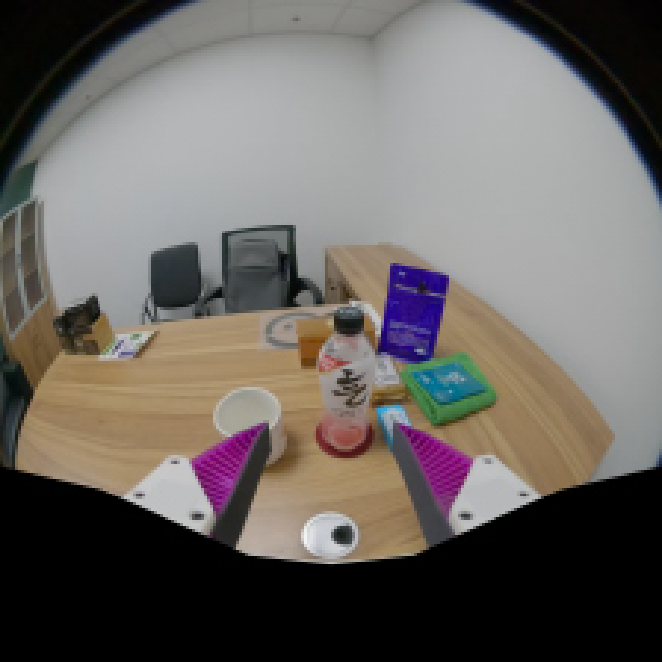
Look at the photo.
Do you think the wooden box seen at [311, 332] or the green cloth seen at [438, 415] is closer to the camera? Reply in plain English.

Of the wooden box seen at [311, 332] and the green cloth seen at [438, 415], the one in front from the camera's view is the green cloth.

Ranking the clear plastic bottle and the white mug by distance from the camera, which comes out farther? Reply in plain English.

Seen from the camera, of the clear plastic bottle and the white mug the further one is the white mug.

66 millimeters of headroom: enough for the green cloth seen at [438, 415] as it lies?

Yes.

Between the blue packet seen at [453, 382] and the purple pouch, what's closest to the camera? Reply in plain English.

Between the purple pouch and the blue packet seen at [453, 382], the nearer to the camera turns out to be the blue packet.

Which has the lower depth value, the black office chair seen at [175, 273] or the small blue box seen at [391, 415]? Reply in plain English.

Between the small blue box seen at [391, 415] and the black office chair seen at [175, 273], the nearer to the camera turns out to be the small blue box.

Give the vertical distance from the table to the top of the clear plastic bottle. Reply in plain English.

Measured up from the table, the highest point of the clear plastic bottle is at 213 millimeters.

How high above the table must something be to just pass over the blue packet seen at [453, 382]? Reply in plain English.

Measured up from the table, the highest point of the blue packet seen at [453, 382] is at 36 millimeters.

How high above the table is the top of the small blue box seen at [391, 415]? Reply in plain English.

The top of the small blue box seen at [391, 415] is 20 millimeters above the table.

